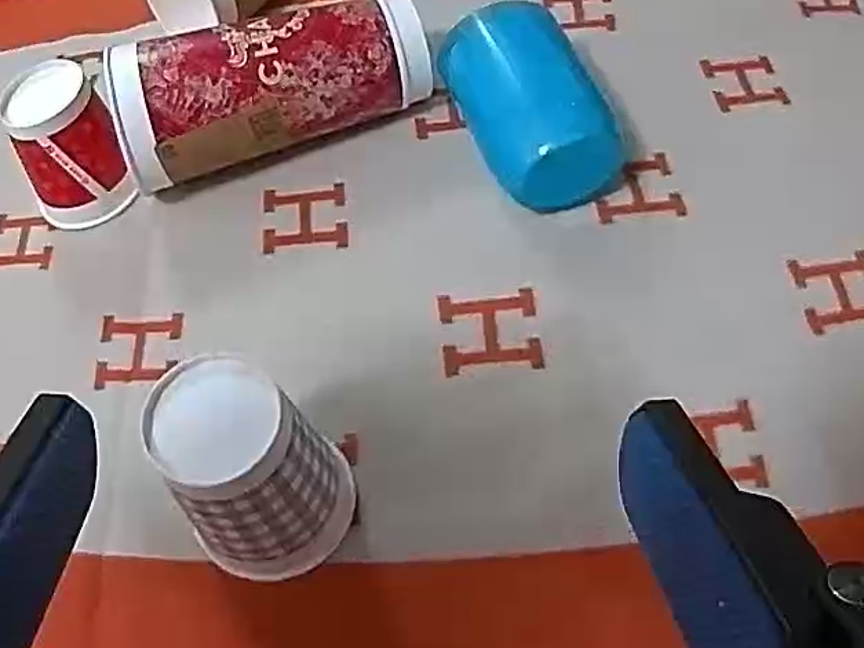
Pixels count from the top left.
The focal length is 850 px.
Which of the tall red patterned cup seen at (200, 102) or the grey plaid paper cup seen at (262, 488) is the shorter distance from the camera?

the grey plaid paper cup

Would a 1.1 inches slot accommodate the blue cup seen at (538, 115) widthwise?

no

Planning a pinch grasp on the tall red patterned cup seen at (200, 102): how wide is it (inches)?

2.8 inches

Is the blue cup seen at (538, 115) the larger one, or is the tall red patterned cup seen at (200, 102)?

the tall red patterned cup

